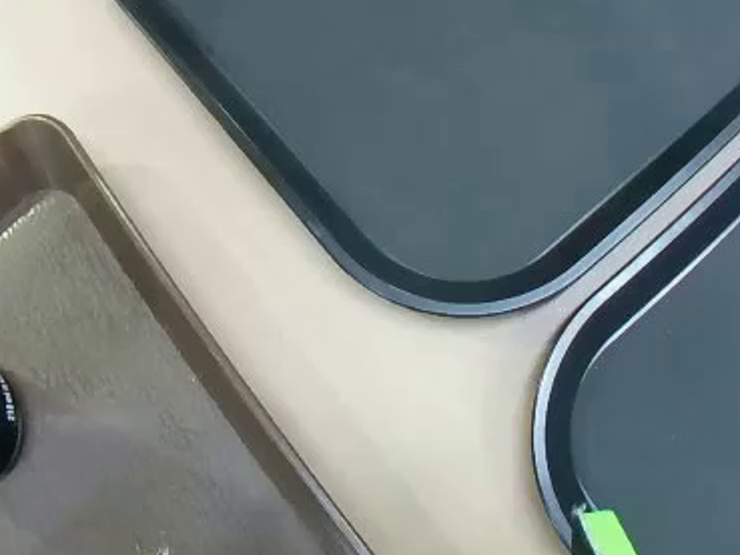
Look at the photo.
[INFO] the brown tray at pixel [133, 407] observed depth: 25.2 centimeters.
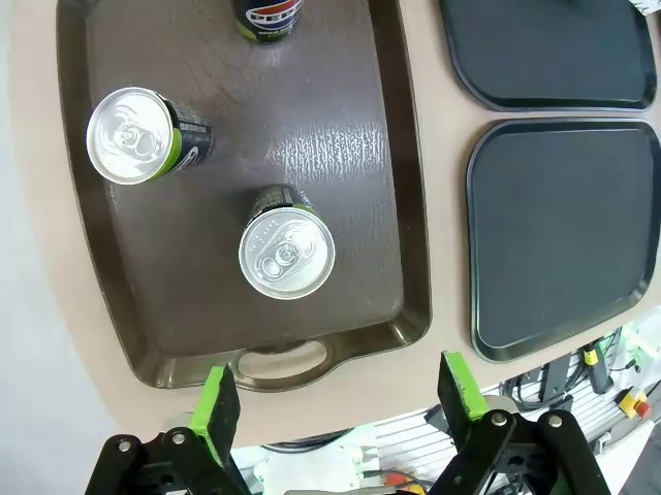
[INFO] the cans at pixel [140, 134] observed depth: 17.0 centimeters.
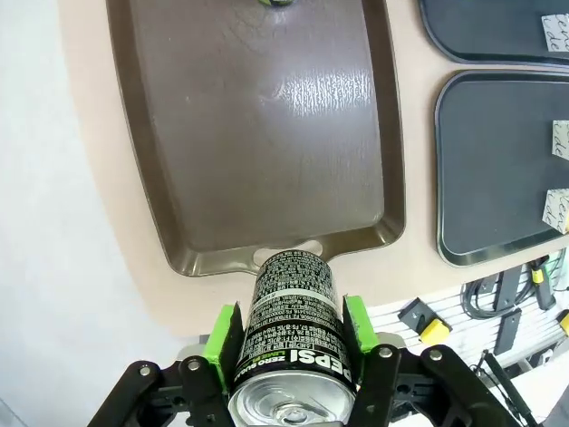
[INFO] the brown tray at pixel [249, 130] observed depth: 34.6 centimeters.
